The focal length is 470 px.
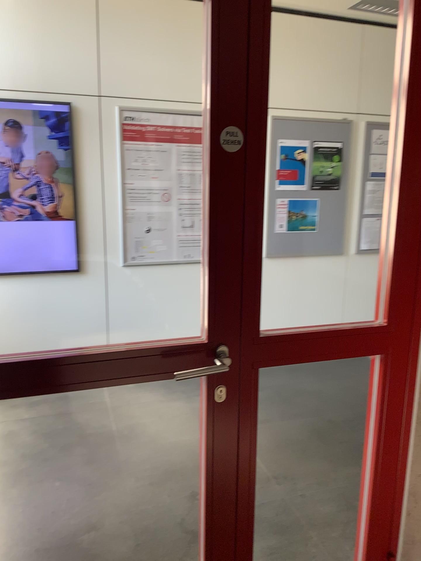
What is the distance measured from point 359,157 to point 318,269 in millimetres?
1098

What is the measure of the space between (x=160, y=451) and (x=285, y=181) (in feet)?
8.20

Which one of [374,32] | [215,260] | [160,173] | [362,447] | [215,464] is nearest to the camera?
[215,260]

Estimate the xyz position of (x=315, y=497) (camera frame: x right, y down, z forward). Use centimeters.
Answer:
(51, 107, 230)

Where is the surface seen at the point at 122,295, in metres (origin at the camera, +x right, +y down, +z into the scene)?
(-0.73, 0.14, 3.85)

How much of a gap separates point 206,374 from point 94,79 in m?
2.96

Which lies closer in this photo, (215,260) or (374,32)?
(215,260)

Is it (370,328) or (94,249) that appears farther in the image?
(94,249)

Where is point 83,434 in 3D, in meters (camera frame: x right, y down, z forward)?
(-0.78, 0.95, 2.87)

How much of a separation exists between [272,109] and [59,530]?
3.40m

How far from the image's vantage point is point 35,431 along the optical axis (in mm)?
2883

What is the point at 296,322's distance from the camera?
14.5 ft

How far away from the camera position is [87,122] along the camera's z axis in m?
3.52

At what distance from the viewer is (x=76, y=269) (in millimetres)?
3703

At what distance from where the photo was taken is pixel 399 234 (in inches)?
52.3

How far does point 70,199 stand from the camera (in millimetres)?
3580

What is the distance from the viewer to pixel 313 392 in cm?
346

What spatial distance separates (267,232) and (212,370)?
3.08m

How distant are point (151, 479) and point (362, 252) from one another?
119 inches

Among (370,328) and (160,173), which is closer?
(370,328)

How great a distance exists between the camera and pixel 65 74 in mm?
3416

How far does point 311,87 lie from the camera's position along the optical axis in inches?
159

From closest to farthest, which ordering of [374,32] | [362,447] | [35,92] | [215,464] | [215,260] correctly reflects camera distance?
1. [215,260]
2. [215,464]
3. [362,447]
4. [35,92]
5. [374,32]
